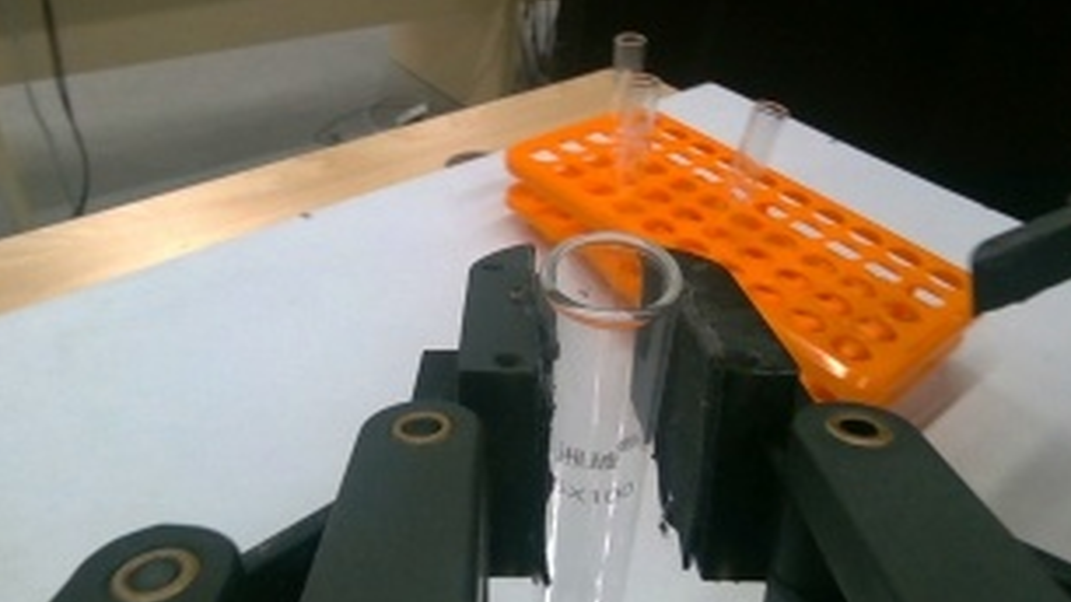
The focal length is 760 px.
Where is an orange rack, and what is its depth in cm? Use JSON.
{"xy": [862, 299], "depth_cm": 35.2}
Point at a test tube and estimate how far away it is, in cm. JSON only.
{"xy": [610, 274], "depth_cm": 10.3}
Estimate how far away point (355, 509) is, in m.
0.063
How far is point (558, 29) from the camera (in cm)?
155.5
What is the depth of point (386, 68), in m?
2.274
